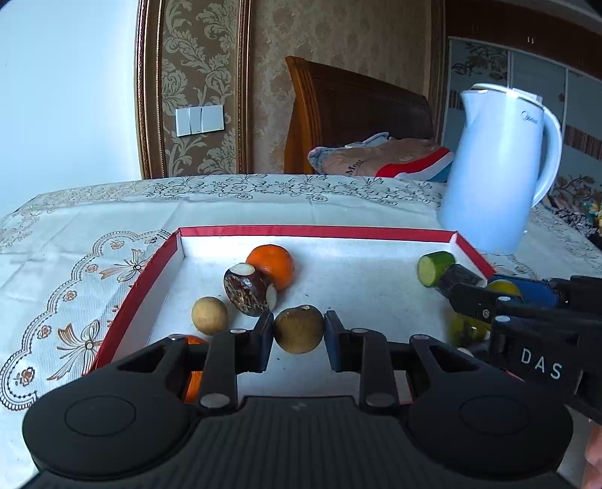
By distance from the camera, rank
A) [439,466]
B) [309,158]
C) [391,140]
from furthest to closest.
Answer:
[391,140], [309,158], [439,466]

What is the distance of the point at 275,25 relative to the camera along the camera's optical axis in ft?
2.879

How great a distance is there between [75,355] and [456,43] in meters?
4.068

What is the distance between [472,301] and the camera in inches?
5.93

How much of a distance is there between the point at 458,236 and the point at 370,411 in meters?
0.292

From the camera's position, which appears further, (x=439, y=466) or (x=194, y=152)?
(x=194, y=152)

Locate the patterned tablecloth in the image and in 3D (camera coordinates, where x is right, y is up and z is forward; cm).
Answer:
(75, 240), at (-31.4, 1.3, 30.7)

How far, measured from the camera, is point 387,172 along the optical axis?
3.183ft

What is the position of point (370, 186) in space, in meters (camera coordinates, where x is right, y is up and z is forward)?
(0.140, 0.124, 0.529)

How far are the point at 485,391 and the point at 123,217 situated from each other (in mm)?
460

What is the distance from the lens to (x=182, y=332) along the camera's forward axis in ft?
0.651

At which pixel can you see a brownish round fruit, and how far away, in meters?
[298, 329], 0.135 meters

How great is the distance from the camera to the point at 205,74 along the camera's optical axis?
745 millimetres

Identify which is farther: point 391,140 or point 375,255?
point 391,140

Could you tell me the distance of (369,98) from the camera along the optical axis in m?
1.391

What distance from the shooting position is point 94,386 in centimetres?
5.3

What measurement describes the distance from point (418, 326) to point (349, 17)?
1636mm

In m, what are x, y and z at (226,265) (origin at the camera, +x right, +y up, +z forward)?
(-0.072, -0.015, 0.275)

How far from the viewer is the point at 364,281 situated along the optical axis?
26.3 centimetres
